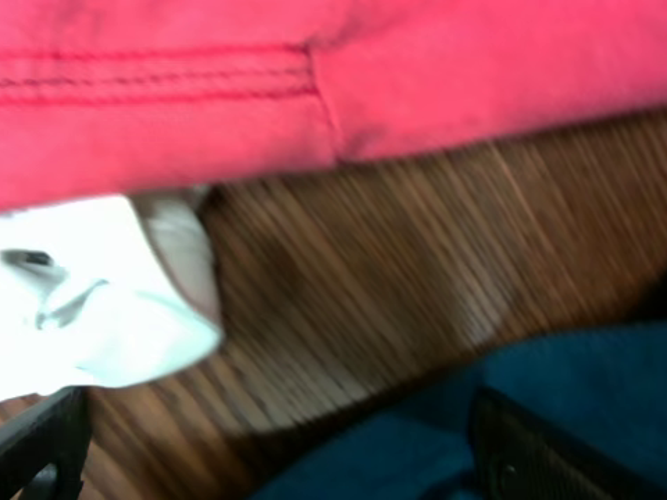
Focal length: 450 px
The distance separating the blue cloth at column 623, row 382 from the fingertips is 7 centimeters.
